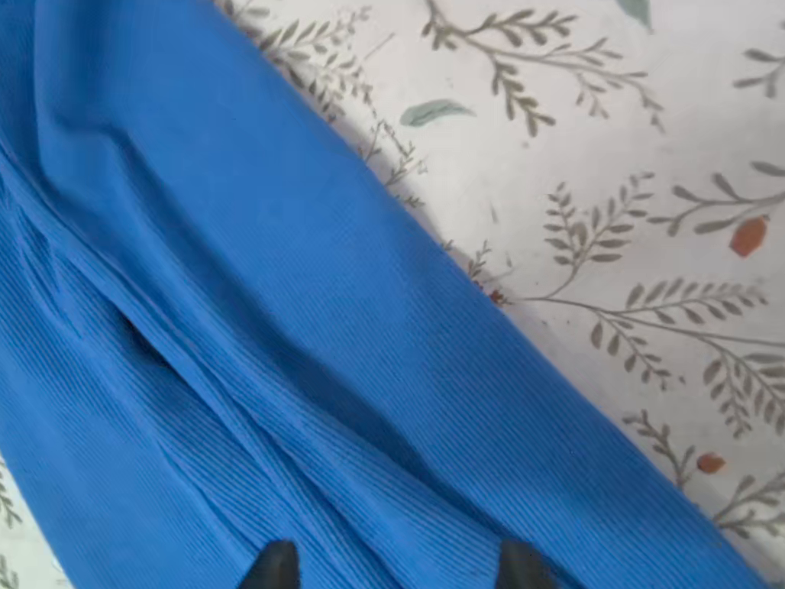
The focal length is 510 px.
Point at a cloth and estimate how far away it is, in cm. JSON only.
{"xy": [243, 366], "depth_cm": 16.7}
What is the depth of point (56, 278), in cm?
18.3
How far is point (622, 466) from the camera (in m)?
0.142
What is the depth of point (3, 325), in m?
0.190
